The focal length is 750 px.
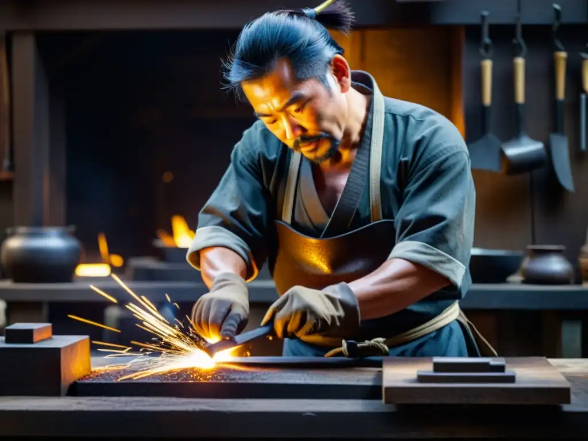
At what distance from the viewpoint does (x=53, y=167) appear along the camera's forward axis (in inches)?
230

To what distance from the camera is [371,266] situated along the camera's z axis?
2.36 meters

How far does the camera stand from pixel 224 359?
214cm

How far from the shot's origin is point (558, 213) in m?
4.52

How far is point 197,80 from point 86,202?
1.60 meters

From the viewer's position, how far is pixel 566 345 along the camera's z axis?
4.08 metres

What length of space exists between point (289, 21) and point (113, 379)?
111 cm

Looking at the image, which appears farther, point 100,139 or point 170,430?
point 100,139

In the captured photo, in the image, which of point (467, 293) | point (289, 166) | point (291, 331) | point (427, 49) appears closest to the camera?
point (291, 331)

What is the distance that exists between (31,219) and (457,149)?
322cm

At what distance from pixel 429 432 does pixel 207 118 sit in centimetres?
600

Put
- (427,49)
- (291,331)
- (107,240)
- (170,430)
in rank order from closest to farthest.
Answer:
(170,430) < (291,331) < (427,49) < (107,240)

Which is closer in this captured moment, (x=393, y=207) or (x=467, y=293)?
(x=393, y=207)

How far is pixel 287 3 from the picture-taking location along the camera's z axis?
14.6 ft

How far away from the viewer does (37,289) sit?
433cm

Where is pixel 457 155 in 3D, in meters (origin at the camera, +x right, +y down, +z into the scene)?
(0.48, -0.19, 2.21)

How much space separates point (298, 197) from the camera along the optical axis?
2.45 metres

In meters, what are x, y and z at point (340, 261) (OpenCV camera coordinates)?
(0.15, 0.13, 2.37)

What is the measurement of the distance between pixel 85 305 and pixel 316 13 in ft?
10.4

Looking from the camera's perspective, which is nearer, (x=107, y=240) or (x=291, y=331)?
(x=291, y=331)

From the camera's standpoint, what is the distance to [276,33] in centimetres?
214

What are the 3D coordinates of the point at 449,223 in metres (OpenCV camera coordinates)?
(0.44, 0.01, 2.11)

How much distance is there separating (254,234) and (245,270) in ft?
0.40
